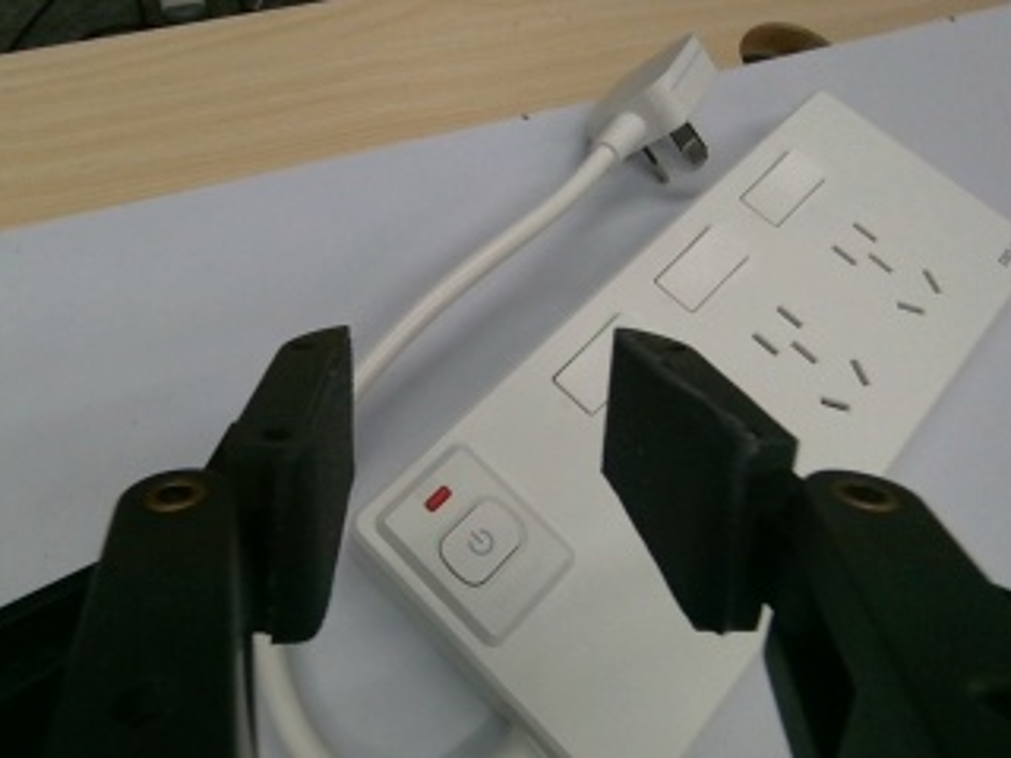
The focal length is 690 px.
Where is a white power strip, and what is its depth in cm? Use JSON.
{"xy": [832, 273], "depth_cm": 19.5}
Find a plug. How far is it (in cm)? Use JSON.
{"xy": [642, 112], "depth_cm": 20.9}
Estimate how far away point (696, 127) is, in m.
0.245
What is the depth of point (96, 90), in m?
0.255
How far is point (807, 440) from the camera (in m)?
0.173
